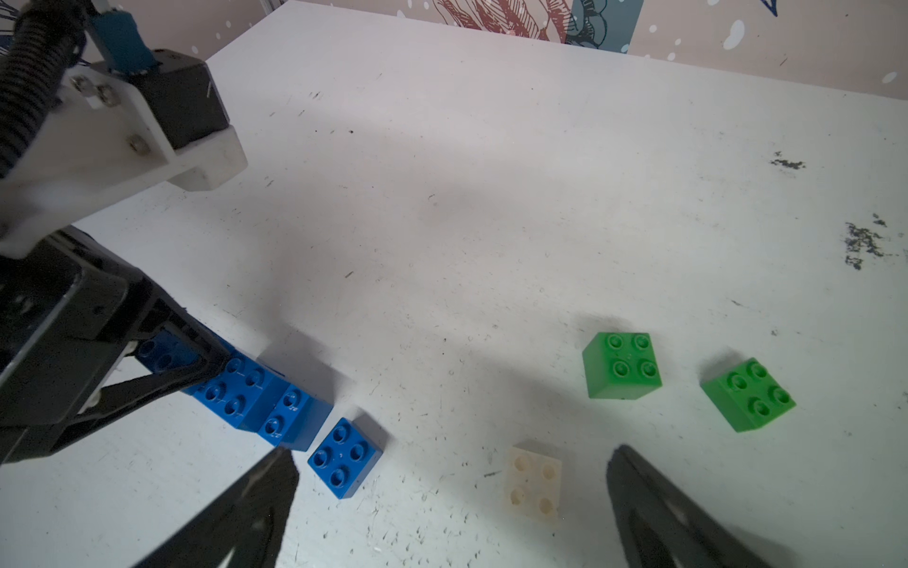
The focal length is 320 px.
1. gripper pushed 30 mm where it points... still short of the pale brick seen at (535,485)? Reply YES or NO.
YES
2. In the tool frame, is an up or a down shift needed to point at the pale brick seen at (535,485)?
Down
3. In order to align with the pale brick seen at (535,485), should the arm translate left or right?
Right
